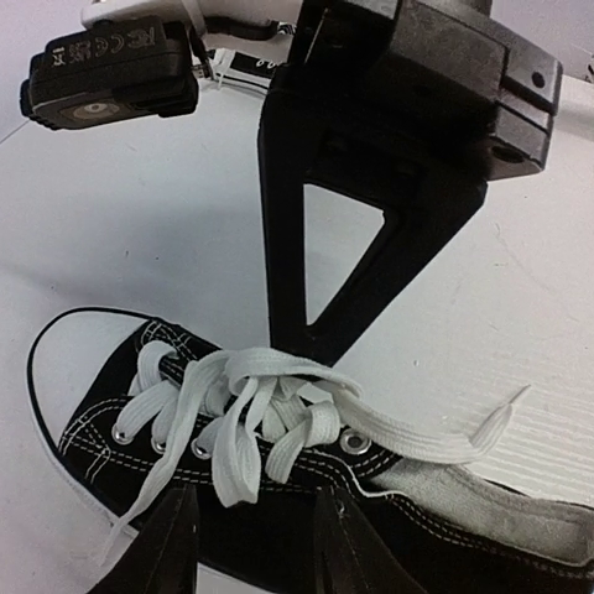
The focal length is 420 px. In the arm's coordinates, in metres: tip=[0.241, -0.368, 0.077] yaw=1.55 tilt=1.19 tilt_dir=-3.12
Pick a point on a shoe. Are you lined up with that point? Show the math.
Shoe: at (146, 411)
Where the gripper would land if it went straight down: (278, 531)
Error right in the image: about -0.046 m
Error up in the image: about 0.041 m
Image right, in the arm's axes = (cos(yaw), sin(yaw)) = (cos(1.55), sin(1.55)) = (0.021, 1.000)
Image up, in the arm's axes = (-sin(yaw), cos(yaw)) = (-1.000, 0.021)
Move = error right * image right + error up * image up = -0.046 * (0.021, 1.000) + 0.041 * (-1.000, 0.021) = (-0.042, -0.045) m
Goal = tip + move = (0.241, -0.368) + (-0.042, -0.045) = (0.199, -0.413) m
Distance to move = sqrt((-0.042)^2 + (-0.045)^2) = 0.062 m
Lined up (within 0.02 m)? 0.062 >= 0.02, so no
